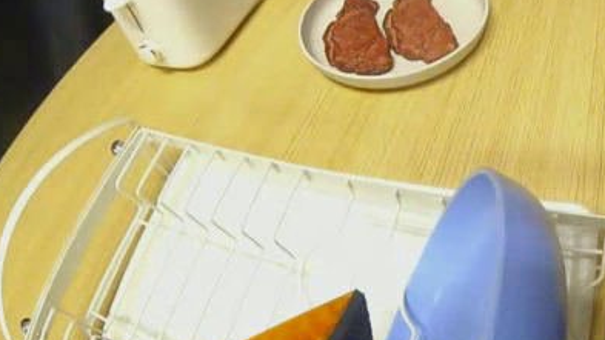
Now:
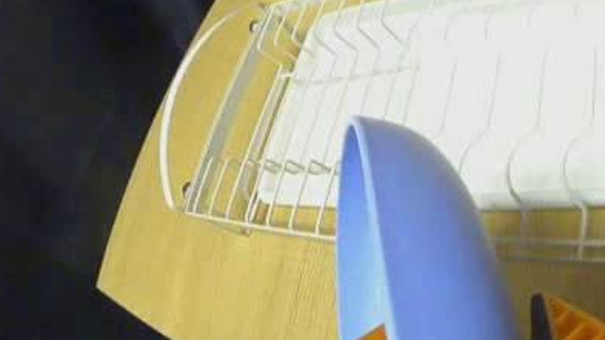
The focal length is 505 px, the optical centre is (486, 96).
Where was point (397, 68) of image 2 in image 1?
[273, 269]
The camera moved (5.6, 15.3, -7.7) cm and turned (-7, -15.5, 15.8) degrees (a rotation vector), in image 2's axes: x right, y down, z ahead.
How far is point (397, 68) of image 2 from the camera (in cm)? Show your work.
Match in image 1: (273, 269)
Lens distortion: too large to triangulate
Depth by eye: about 43.6 cm
